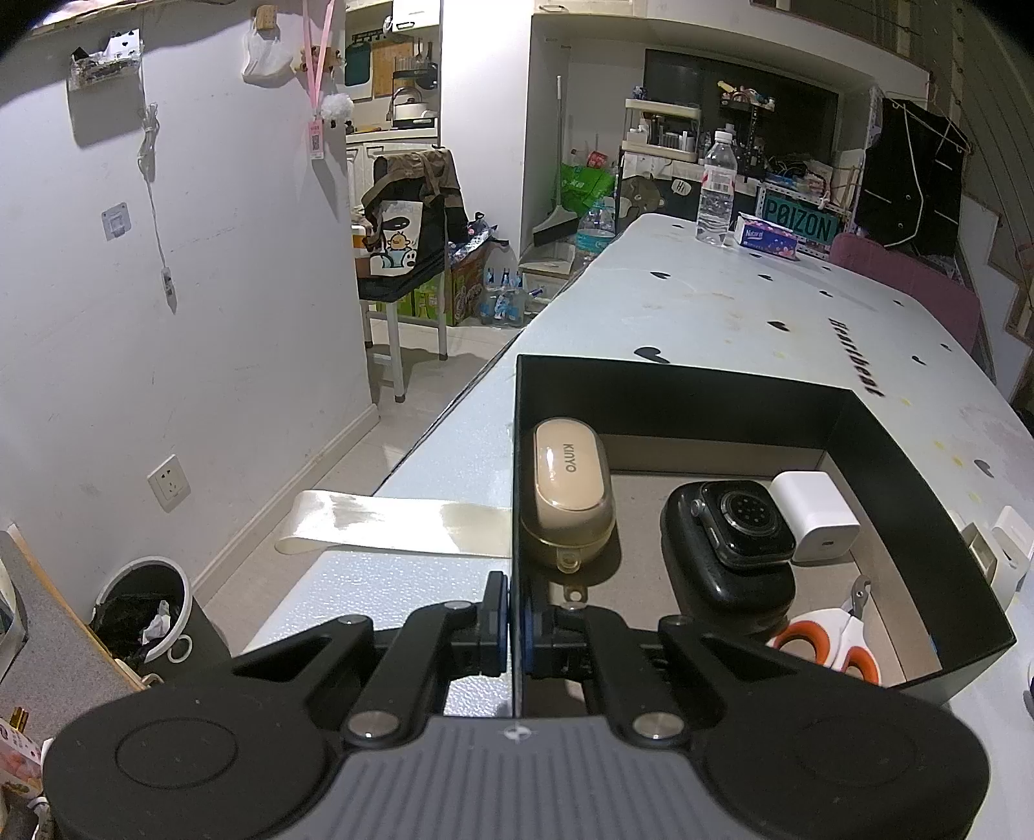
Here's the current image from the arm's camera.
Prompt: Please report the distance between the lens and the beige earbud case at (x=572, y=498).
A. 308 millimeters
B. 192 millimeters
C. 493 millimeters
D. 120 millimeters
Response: B

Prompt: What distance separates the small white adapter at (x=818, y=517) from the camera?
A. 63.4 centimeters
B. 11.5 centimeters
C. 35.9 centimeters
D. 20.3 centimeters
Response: D

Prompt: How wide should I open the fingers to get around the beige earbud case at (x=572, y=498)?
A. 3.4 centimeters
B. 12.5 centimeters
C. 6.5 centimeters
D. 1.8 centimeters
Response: A

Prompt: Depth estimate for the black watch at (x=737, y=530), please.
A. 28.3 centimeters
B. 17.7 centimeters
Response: B

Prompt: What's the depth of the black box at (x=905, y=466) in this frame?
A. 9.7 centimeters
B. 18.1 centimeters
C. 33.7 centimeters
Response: B

